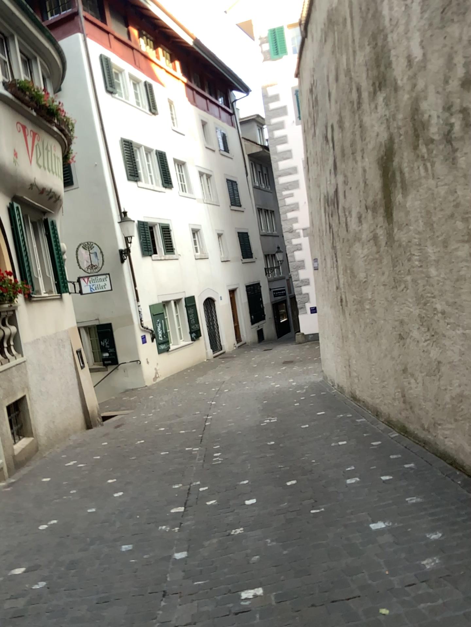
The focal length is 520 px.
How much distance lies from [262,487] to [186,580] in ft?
5.35

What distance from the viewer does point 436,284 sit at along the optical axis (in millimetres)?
4098

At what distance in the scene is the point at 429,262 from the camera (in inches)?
163

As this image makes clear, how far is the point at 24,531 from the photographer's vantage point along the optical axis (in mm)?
4352

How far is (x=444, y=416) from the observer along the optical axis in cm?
423

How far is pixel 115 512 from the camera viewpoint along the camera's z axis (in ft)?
15.0

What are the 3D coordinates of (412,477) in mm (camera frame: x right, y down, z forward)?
(1403, 1352, 4105)

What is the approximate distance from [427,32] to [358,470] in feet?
11.4

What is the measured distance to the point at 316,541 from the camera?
3232 millimetres

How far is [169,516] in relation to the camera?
4.24 meters

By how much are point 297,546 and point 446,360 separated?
1.88 meters

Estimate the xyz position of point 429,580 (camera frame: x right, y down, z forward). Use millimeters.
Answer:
(956, 1346, 2551)

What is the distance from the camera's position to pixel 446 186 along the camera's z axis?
141 inches

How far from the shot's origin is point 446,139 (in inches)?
137

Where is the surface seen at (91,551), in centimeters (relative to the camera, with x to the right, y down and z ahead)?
(-103, 175, 373)
